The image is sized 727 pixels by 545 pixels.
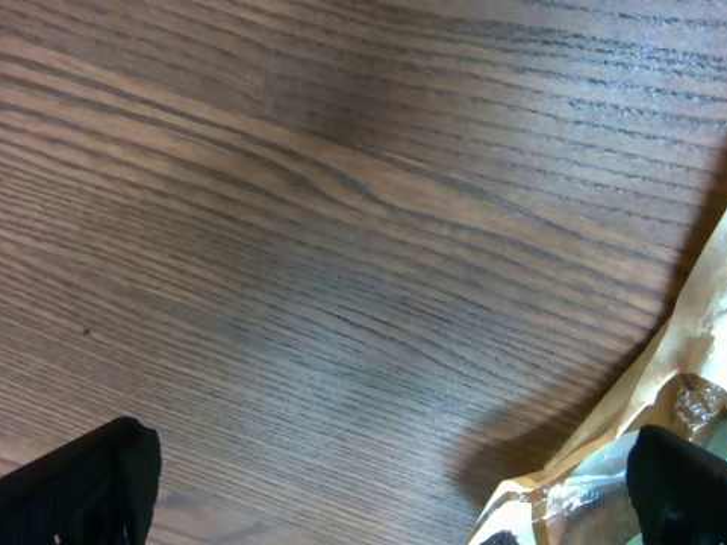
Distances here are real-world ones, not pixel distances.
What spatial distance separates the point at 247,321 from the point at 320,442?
0.056 m

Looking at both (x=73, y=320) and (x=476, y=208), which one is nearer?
(x=476, y=208)

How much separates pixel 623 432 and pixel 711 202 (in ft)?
0.244

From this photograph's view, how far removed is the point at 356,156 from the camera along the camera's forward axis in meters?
0.150

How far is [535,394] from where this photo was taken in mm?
167

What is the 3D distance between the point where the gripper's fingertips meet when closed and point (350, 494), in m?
0.116

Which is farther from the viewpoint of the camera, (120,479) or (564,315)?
(564,315)

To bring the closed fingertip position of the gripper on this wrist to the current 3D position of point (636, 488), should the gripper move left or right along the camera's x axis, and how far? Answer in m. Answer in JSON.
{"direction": "right", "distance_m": 0.049}

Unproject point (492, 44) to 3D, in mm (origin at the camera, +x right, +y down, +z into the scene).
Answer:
(36, -63, 133)

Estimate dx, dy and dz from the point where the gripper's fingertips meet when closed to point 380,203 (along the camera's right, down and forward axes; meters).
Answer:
(0.002, -0.055, 0.058)

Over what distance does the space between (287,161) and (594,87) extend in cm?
9.2

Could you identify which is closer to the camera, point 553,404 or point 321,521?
point 553,404

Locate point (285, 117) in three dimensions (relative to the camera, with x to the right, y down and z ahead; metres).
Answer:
(-0.023, -0.047, 0.150)

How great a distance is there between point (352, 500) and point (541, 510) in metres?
0.075

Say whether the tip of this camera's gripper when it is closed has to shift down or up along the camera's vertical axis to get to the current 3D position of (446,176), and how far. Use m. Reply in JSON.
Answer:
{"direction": "up", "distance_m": 0.063}

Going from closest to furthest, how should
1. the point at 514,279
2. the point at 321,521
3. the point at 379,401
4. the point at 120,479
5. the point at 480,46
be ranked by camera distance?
the point at 120,479, the point at 480,46, the point at 514,279, the point at 379,401, the point at 321,521

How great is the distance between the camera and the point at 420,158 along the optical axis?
0.146 metres

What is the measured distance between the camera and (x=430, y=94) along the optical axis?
14.0 cm

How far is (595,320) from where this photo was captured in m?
0.154

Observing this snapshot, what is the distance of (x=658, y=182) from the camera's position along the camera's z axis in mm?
137

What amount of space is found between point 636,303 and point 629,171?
0.137ft

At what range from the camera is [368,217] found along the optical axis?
0.156 m

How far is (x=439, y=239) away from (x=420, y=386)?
2.16 inches

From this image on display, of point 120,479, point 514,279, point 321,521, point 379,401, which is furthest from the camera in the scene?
point 321,521

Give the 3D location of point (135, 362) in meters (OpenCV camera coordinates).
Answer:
(-0.088, 0.035, 0.193)

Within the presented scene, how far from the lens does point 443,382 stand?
172mm

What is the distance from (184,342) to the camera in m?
0.186
